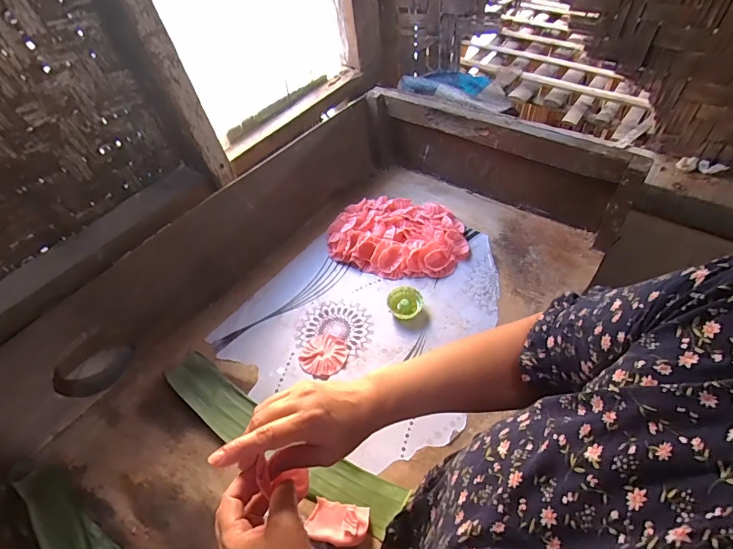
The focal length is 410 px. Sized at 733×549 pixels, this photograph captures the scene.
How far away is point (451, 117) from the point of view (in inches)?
30.81

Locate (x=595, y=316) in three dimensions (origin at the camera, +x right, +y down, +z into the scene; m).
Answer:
(0.175, 0.032, 0.308)

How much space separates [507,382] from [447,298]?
34.8 centimetres

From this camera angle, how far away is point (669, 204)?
2.258 ft

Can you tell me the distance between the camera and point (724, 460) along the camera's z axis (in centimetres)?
17.5

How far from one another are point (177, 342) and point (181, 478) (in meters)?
0.228

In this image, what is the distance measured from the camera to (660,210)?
2.291ft

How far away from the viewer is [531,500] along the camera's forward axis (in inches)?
9.65

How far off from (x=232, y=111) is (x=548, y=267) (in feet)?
3.329

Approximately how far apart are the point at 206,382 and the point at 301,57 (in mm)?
828

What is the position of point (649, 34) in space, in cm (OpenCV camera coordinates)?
(45.9, -38.9, 65.0)

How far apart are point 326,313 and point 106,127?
47.3 centimetres

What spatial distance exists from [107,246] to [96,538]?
411mm

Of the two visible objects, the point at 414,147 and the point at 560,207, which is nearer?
the point at 560,207

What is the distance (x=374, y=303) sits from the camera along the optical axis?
73.3 cm

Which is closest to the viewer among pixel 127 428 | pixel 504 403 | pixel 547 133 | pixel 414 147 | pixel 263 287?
pixel 504 403

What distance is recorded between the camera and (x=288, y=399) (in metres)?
0.344

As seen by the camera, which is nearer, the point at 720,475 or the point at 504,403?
the point at 720,475

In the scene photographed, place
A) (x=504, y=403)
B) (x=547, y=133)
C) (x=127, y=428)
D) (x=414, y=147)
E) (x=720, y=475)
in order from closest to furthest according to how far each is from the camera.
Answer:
(x=720, y=475)
(x=504, y=403)
(x=127, y=428)
(x=547, y=133)
(x=414, y=147)

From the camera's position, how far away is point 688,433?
0.193m

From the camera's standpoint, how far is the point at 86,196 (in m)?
0.707

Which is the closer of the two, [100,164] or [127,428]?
[127,428]

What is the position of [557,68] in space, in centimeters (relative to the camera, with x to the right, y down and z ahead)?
(43.7, -47.1, 92.1)
